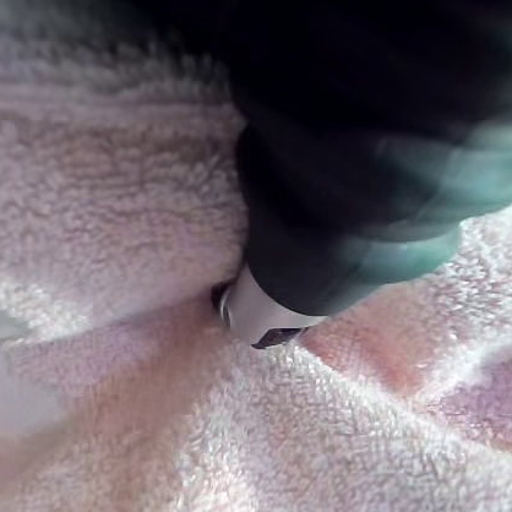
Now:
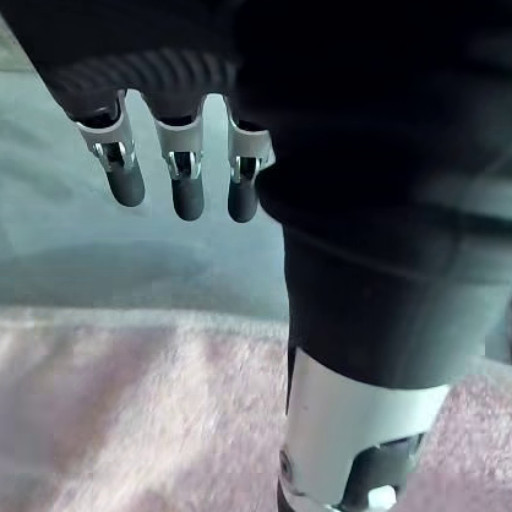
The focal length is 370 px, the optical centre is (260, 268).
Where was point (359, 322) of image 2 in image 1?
on the gripper
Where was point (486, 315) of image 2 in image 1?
on the gripper
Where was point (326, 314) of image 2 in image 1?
on the gripper
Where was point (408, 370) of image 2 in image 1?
on the gripper
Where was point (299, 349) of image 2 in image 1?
on the gripper
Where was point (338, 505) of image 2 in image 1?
on the gripper
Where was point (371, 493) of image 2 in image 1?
on the gripper
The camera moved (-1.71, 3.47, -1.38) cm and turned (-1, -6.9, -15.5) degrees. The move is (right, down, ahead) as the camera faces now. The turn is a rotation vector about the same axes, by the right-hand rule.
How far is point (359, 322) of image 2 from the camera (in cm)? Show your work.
Match in image 1: it moves with the camera, so can't triangulate
Estimated depth ≈ 5.7 cm
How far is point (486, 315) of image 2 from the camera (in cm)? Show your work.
Match in image 1: it moves with the camera, so can't triangulate
Estimated depth ≈ 5.6 cm
